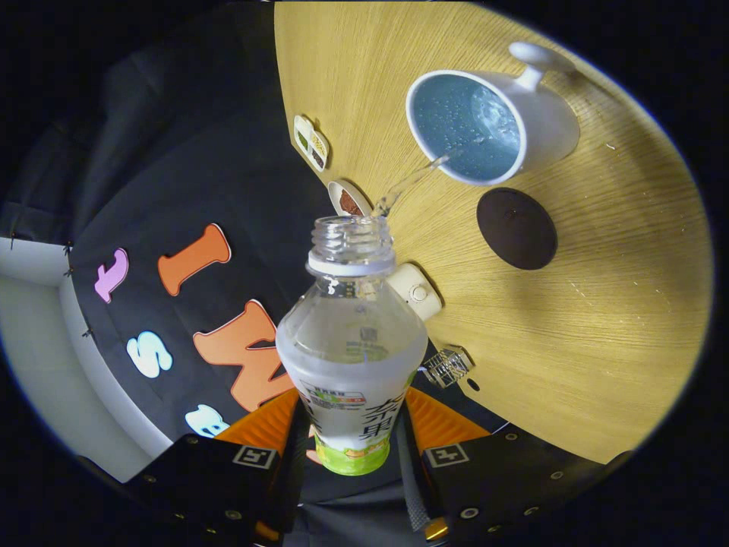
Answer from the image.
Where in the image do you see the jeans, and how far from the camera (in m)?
I'd need a view that shows the jeans, and this one doesn't.
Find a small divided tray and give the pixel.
column 311, row 141
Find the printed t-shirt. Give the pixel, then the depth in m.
I don't see the printed t-shirt anywhere in the frame.
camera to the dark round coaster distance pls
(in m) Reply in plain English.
Around 0.22 metres.
